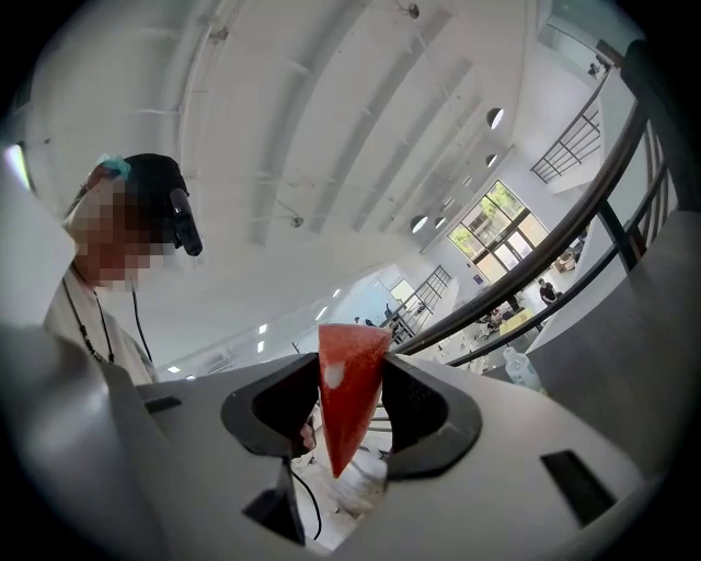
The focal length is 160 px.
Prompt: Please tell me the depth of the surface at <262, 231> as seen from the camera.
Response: Approx. 281 centimeters.

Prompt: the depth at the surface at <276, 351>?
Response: Approx. 668 centimeters.

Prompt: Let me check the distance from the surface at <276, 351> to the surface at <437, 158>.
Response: Approx. 940 centimeters.

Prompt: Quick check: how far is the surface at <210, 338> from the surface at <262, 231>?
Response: Approx. 197 centimeters.

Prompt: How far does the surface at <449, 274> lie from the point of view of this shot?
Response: Approx. 700 centimeters.

